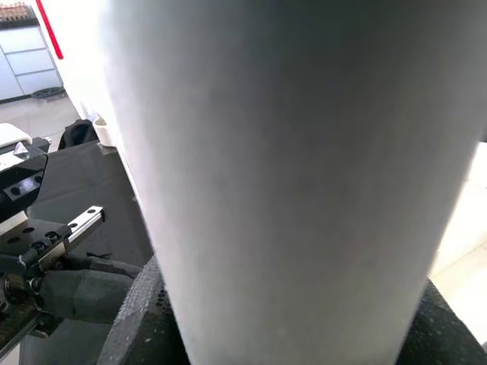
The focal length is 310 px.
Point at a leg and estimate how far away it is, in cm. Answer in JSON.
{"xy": [289, 151], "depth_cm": 4.6}
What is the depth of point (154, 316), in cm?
6.3
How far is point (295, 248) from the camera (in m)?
0.052
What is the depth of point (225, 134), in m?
0.046
